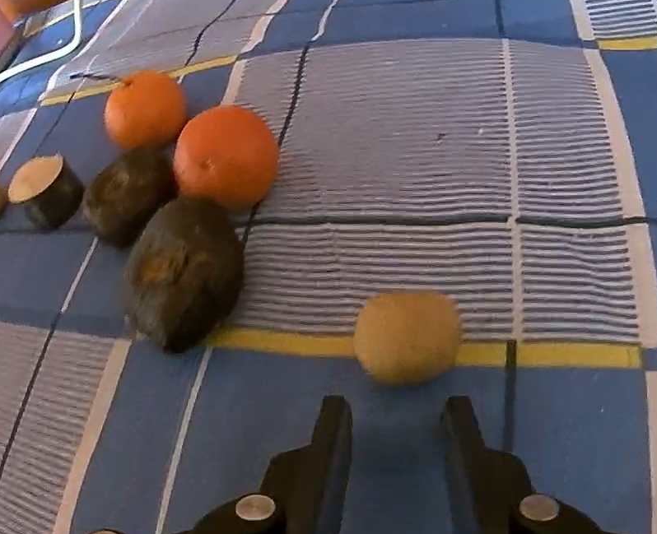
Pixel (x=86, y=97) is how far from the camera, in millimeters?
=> About 281 mm.
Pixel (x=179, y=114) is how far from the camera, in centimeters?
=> About 22.0 cm.
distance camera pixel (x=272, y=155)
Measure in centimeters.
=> About 17.3 cm.
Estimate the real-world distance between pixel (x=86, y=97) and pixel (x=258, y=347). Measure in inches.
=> About 8.9 in.
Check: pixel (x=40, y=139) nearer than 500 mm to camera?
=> Yes.
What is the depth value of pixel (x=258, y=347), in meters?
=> About 0.150 m.
